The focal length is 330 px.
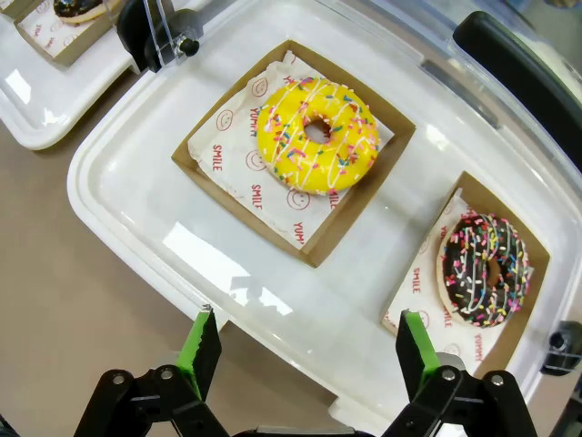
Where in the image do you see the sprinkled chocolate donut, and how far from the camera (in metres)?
(486, 269), 0.230 metres

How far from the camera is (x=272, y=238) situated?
0.802ft

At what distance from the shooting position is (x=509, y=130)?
0.279m

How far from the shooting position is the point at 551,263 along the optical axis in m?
0.270

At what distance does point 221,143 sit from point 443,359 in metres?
0.220

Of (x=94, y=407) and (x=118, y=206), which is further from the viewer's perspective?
(x=118, y=206)

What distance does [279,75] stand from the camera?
0.257m

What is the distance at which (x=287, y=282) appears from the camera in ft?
0.796

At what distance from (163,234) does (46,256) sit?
0.385 ft

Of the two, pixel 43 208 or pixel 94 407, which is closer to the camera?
pixel 94 407

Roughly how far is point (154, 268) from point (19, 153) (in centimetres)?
20.0

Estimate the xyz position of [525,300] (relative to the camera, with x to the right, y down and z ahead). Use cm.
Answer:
(21.2, 6.8, 24.1)

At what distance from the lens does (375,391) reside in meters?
0.232

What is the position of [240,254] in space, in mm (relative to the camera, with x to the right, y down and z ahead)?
(-38, 21, 243)

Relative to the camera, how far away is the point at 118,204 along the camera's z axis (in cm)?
23.4

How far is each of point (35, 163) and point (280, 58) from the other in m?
0.246

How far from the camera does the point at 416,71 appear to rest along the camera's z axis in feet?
0.932

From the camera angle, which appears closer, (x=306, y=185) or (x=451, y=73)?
(x=306, y=185)

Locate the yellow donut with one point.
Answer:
(317, 136)
